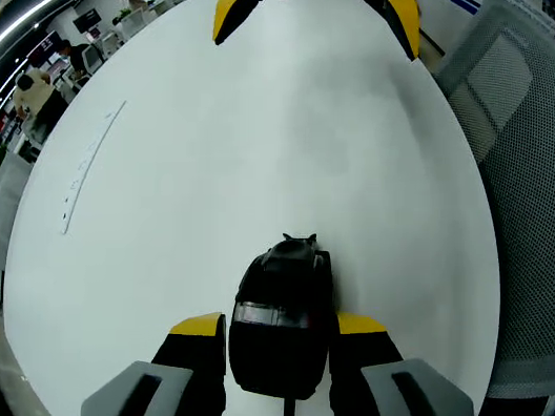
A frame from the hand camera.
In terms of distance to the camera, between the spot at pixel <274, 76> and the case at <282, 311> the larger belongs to the spot at pixel <274, 76>.
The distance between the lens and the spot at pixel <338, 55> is 0.282 m.
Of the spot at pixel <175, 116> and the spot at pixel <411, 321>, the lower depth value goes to the spot at pixel <411, 321>.
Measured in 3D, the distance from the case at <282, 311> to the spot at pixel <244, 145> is 0.193 m.
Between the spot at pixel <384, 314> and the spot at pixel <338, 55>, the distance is 0.353 m.
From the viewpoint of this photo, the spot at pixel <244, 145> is 0.235 m away.
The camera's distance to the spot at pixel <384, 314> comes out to 0.143 m.
